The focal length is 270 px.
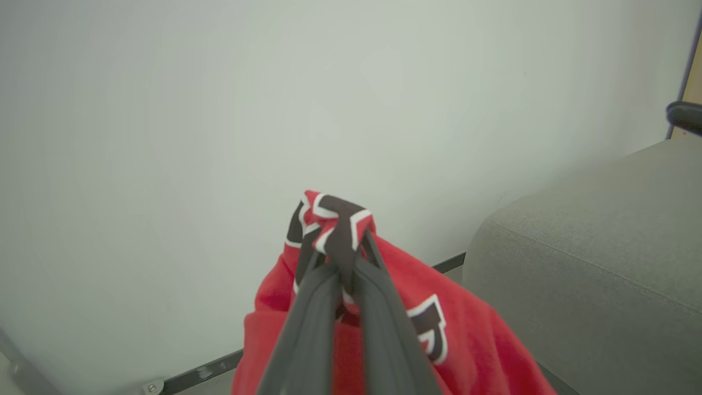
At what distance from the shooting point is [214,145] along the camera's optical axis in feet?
1.80

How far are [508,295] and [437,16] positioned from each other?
668 millimetres

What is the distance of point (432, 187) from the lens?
0.81 metres

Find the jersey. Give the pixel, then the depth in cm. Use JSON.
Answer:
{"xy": [472, 339], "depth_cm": 10.0}

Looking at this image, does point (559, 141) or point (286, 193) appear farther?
point (559, 141)

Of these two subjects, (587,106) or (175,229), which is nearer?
(175,229)

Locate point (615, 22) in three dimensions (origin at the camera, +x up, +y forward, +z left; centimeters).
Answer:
(69.0, 90.9, -97.2)

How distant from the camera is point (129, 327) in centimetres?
57.6

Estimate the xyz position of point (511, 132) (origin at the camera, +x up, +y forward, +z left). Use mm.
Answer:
(254, 866, -528)

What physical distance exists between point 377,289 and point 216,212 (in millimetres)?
599

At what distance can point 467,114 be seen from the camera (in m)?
0.77

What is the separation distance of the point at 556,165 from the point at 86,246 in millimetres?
1446

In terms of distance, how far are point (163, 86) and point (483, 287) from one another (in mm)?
773

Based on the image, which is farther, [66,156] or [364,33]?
[364,33]

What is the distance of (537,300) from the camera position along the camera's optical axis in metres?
0.47

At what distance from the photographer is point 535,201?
1.905 feet

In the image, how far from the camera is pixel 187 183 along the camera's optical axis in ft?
1.80

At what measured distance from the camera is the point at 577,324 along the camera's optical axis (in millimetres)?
417
